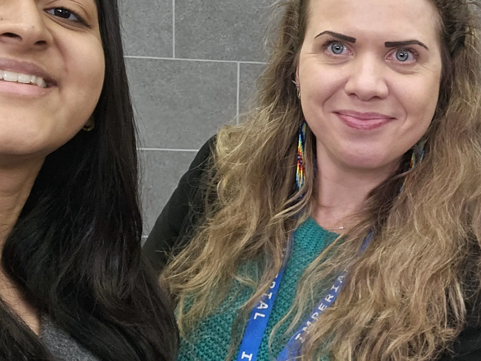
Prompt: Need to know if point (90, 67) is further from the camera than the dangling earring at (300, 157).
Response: Nope

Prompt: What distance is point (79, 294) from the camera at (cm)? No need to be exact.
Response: 61 centimeters

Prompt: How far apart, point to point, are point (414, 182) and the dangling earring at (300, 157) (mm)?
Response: 117 millimeters

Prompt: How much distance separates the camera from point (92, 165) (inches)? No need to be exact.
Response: 25 inches

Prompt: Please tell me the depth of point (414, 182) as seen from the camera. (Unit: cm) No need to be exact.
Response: 75 centimeters

